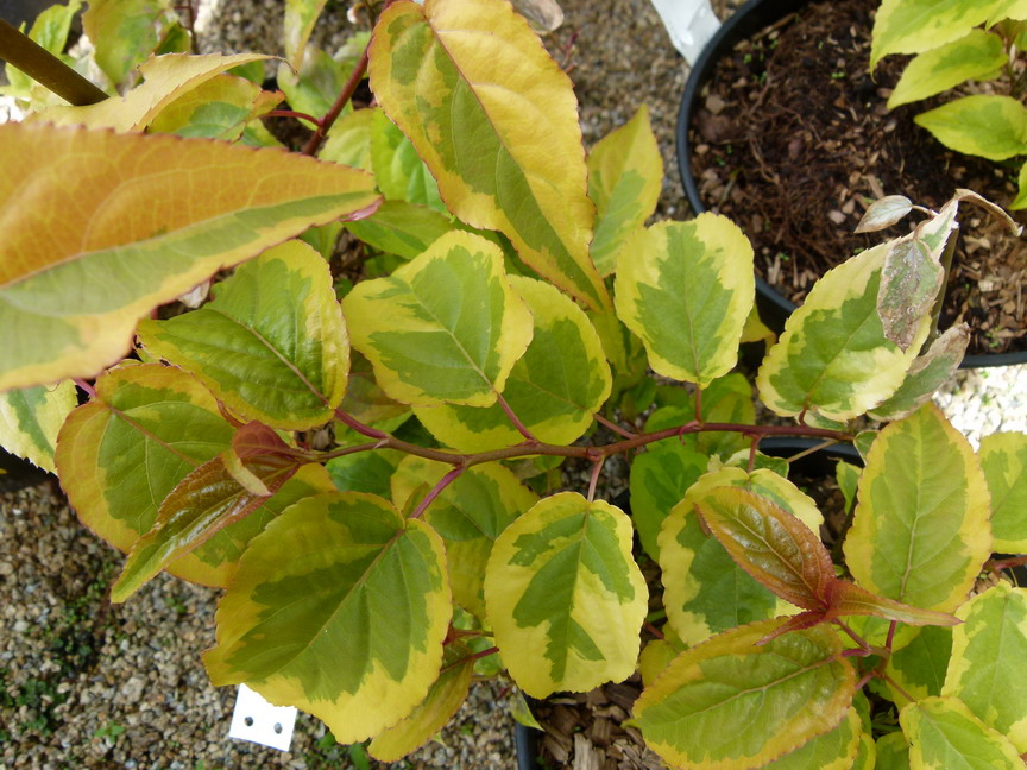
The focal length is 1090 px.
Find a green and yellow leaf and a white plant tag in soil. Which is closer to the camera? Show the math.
Green and yellow leaf: pixel (338, 613), depth ≈ 27.0 cm
White plant tag in soil: pixel (262, 720), depth ≈ 38.0 cm
Depths: 27.0 < 38.0
Closer: green and yellow leaf
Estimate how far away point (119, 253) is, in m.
0.189
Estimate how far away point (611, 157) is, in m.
0.396
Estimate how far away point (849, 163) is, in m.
0.483
